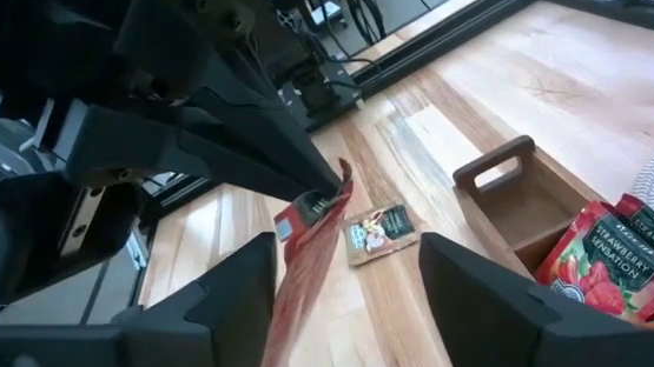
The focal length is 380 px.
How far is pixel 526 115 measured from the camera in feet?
1.41

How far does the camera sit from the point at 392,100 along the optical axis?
581 millimetres

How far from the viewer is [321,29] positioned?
11.311ft

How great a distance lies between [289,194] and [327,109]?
1.661ft

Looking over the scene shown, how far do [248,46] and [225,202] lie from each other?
1.618 ft

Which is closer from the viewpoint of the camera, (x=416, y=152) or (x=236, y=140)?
(x=236, y=140)

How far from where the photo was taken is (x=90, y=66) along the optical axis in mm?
112

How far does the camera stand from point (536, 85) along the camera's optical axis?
45.5 centimetres

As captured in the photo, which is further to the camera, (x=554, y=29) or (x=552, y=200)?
(x=554, y=29)

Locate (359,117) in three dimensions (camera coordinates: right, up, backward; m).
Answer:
(0.050, 0.103, -0.595)

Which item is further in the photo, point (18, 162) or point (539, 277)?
point (18, 162)

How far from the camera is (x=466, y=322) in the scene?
0.270 ft

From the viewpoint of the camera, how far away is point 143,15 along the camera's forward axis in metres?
0.10

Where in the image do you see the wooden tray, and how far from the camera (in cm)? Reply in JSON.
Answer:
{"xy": [523, 206], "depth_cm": 34.2}

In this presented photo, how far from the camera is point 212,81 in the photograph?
0.11 m

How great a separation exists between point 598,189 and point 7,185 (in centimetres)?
39.4

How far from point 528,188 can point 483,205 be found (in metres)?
0.04

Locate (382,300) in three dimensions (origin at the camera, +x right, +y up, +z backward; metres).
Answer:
(0.050, -0.107, -0.352)
